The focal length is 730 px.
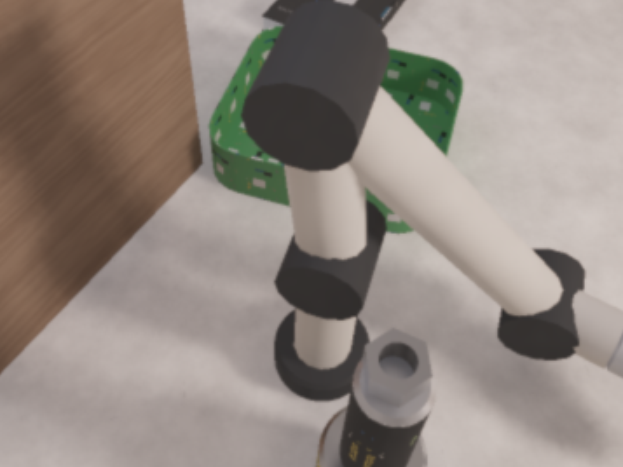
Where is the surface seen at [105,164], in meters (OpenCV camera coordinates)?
(-0.198, -0.066, 0.692)

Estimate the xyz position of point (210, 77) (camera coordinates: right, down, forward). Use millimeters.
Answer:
(-135, -208, 953)

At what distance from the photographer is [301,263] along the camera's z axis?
1.753ft

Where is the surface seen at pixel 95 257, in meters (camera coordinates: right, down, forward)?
(-0.225, 0.024, 0.757)

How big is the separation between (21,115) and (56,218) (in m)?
0.132

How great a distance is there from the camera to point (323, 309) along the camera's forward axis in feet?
1.873

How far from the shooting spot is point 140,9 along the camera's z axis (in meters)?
0.623

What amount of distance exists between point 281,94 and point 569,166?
1.953ft

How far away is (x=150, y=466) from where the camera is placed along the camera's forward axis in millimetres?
667

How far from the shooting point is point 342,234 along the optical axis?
1.681 ft

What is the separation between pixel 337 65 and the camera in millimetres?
398

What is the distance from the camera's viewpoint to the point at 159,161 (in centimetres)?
77.7

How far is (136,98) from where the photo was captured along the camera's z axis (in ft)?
2.243

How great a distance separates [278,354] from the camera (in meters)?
0.696
